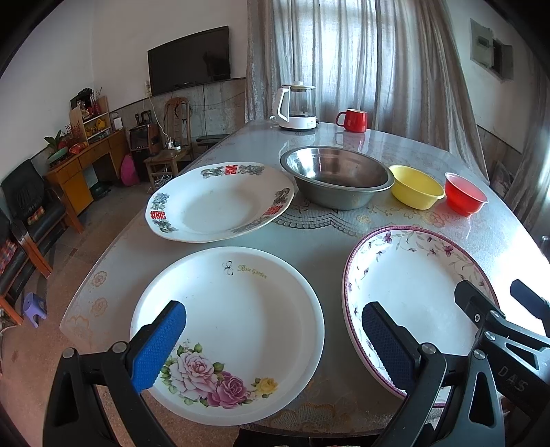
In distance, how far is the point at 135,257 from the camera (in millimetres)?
227

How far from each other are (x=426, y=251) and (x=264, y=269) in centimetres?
20.0

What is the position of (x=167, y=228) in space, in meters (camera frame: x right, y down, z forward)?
(-0.119, -0.013, 0.216)

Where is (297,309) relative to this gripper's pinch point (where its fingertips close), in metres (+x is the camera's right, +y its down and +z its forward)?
(0.019, 0.020, 0.029)

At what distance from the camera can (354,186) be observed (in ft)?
1.092

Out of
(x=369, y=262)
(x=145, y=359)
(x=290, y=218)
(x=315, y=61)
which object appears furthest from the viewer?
(x=315, y=61)

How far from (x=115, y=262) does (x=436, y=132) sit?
208.0 centimetres

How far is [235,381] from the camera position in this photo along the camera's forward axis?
0.126 meters

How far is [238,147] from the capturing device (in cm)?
51.1

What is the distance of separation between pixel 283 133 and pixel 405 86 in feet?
5.003

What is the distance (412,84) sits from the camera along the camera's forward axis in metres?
1.107

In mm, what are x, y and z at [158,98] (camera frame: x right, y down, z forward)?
(-1282, -1580, 1698)

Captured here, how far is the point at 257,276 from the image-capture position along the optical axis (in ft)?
0.626

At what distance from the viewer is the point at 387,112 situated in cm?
141.6

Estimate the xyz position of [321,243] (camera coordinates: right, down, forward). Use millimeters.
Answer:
(55, 5, 239)

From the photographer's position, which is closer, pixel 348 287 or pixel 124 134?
pixel 348 287

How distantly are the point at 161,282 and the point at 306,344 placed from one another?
5.23 inches

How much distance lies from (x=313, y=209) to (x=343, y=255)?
9.2 cm

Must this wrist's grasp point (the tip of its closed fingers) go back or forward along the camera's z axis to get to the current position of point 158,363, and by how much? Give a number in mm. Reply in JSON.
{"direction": "back", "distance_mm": 61}

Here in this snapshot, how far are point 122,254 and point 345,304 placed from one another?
27.0 centimetres

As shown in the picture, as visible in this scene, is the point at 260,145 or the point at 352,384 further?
the point at 260,145

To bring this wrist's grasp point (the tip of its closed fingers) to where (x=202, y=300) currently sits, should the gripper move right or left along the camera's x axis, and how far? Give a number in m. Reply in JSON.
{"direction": "left", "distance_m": 0.063}

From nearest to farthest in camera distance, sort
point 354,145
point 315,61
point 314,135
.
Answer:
point 354,145 < point 314,135 < point 315,61

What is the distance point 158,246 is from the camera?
0.791 ft

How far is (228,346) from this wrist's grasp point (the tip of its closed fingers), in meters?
0.062

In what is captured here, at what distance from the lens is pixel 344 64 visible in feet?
4.035

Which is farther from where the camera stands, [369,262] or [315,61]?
[315,61]
